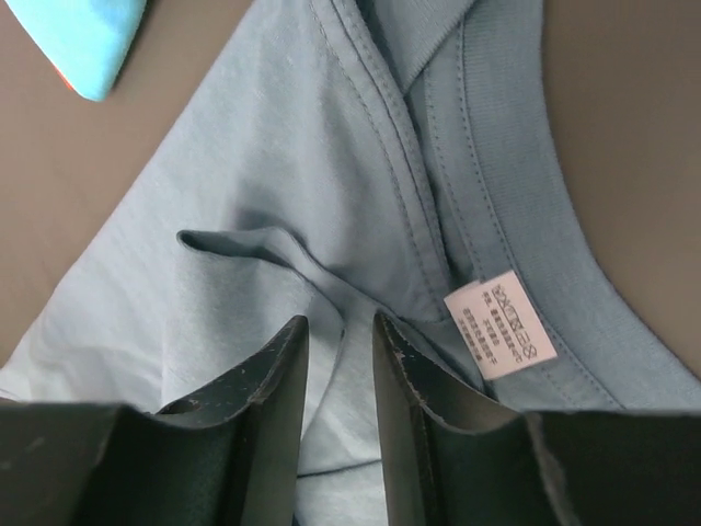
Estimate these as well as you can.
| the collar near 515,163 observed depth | 107 mm |
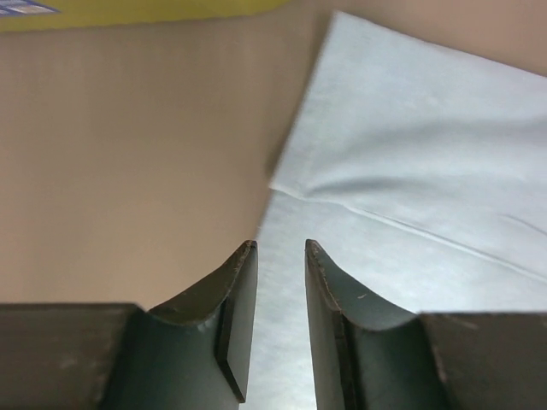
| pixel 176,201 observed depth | 271 mm |
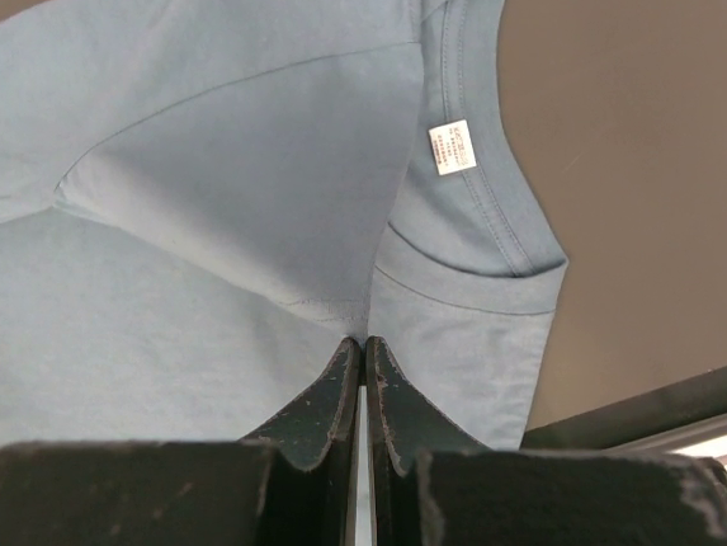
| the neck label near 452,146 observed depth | 263 mm |
